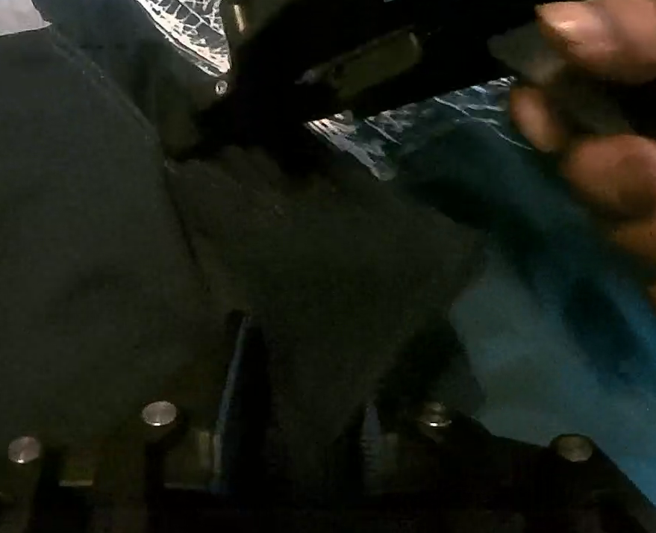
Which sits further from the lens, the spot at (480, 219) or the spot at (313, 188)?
spot at (480, 219)
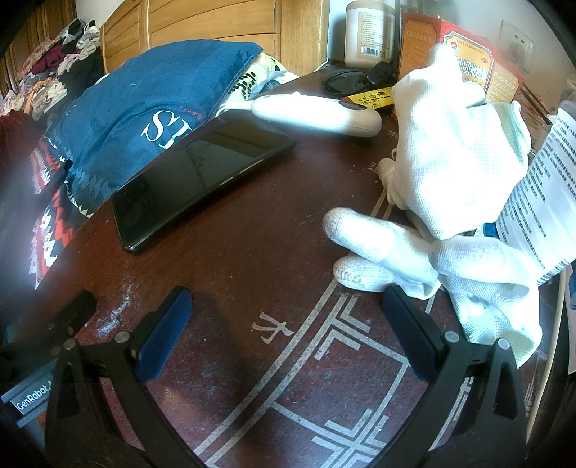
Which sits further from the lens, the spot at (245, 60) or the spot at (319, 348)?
spot at (245, 60)
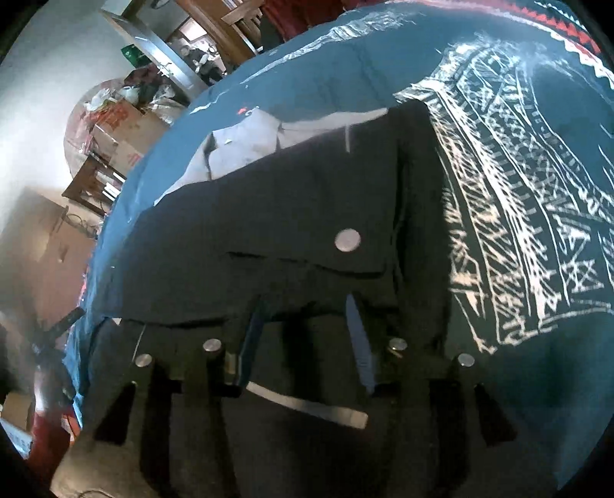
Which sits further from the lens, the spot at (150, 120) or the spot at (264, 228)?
spot at (150, 120)
